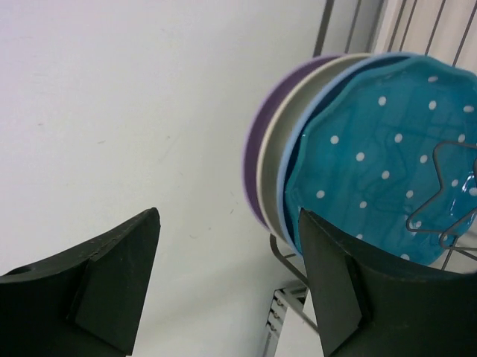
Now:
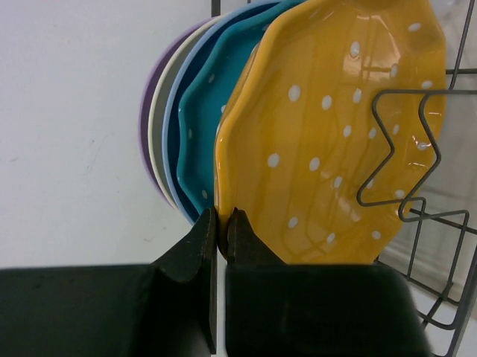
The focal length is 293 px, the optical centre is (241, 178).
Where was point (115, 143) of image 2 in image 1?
[188, 142]
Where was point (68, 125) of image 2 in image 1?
[153, 118]
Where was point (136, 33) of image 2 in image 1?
[229, 45]
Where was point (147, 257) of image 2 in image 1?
[189, 253]
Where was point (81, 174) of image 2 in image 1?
[153, 165]
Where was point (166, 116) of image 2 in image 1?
[294, 139]
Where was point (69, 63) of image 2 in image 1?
[168, 63]
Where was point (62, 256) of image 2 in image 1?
hidden
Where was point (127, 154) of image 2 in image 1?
[196, 154]
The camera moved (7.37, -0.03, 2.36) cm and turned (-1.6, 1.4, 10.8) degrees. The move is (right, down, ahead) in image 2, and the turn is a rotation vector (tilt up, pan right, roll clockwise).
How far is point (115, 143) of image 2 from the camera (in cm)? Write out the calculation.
Same point in image 1: (188, 142)
Lens distortion: small
Corrected for the turn = (188, 142) rotated by (1.6, -1.4, -10.8) degrees = (174, 145)
Shift in x = 174 - 115 = 59 px
Pixels from centre = 174 - 241 = -67 px
Depth = (focal length × move right - pixels from centre × move ahead) / shift = (293 × 7.37 - (-67) × 2.36) / 59 = (2159.41 - (-158.12)) / 59 = 2317.53 / 59 = 39.3 cm
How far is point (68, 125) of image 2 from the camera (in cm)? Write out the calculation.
Same point in image 1: (153, 118)
Lens distortion: small
Corrected for the turn = (153, 118) rotated by (1.6, -1.4, -10.8) degrees = (134, 127)
Shift in x = 134 - 68 = 66 px
Pixels from centre = 134 - 241 = -107 px
Depth = (focal length × move right - pixels from centre × move ahead) / shift = (293 × 7.37 - (-107) × 2.36) / 66 = (2159.41 - (-252.52)) / 66 = 2411.93 / 66 = 36.5 cm
